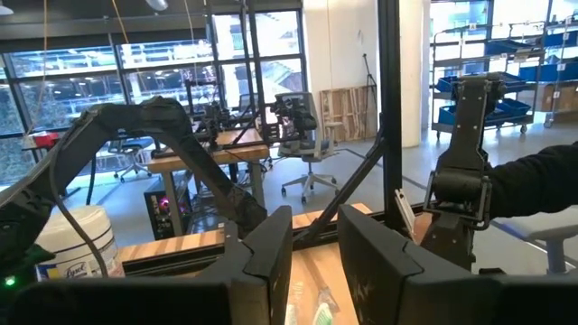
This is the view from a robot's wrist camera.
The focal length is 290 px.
Q1. As seen in the photo, which lies farther from the camera: pixel (x=232, y=125) or pixel (x=367, y=116)?
A1. pixel (x=367, y=116)

Q2. In three-dimensional space, how far apart are pixel (x=94, y=248) and pixel (x=232, y=125)? Measure in m. Just the number.
A2. 1.88

Q3. How far back from the lens is pixel (x=428, y=23)? Measure in m. Just the number.
A3. 4.52

Q4. What is the range offset of pixel (x=107, y=164) behind pixel (x=94, y=248)? Measure in m. Just the number.
A4. 3.66

Q5. Which sits in front relative to the camera, pixel (x=178, y=127) or pixel (x=60, y=67)?
A5. pixel (x=178, y=127)

Q6. If you measured straight from pixel (x=107, y=164) to pixel (x=60, y=67) with a ruler, what would you get? Measure in m. Just the number.
A6. 1.47

